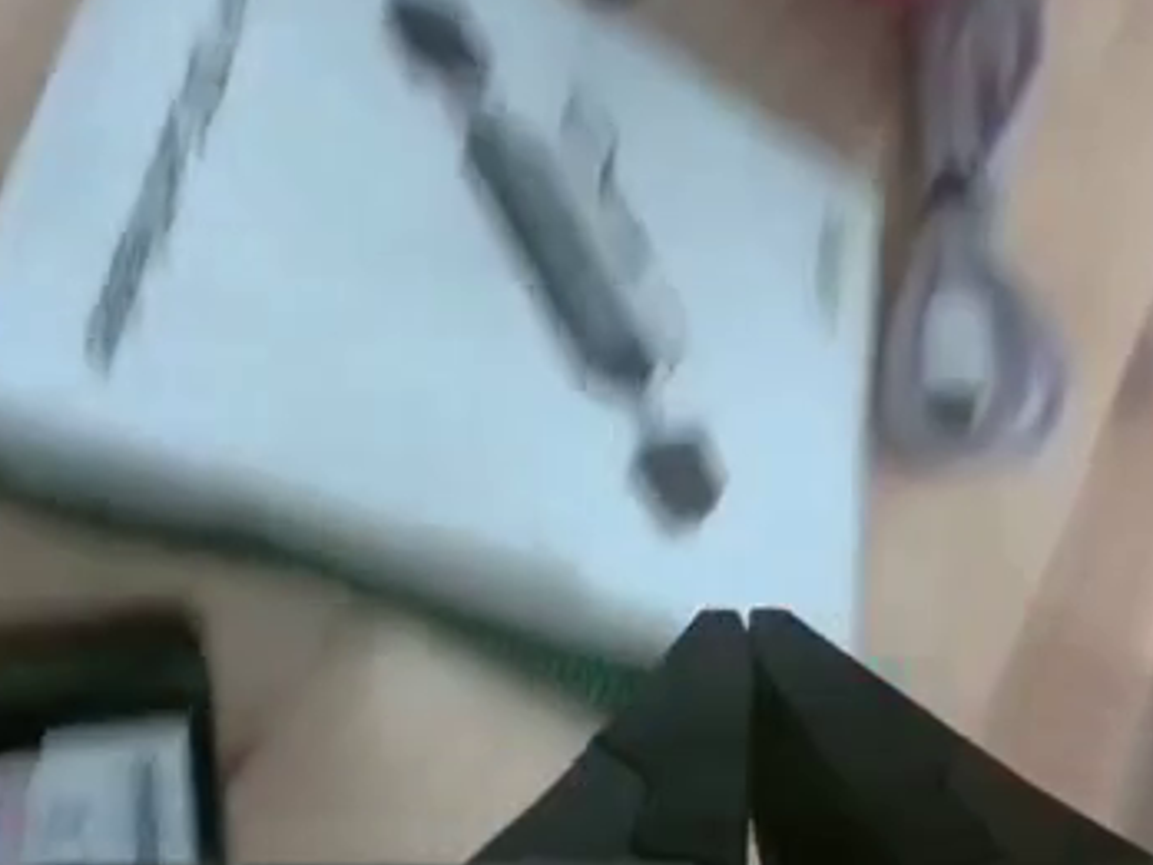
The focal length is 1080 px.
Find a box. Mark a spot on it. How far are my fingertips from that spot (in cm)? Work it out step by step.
Where the fingertips would meet: at (746, 648), depth ≈ 10.9 cm
Box: at (415, 306), depth ≈ 12.3 cm
Forward = object depth - fingertip depth = 12.3 - 10.9 = 1.4 cm
Right of the fingertips ≈ -3.7 cm
Down from the fingertips ≈ -3.7 cm
Straight-line distance = sqrt(forward^2 + right^2 + down^2) = sqrt(1.4^2 + (-3.7)^2 + (-3.7)^2) = 5.4 cm
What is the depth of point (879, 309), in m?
0.201
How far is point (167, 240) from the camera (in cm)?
10.8
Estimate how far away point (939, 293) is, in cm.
18.7
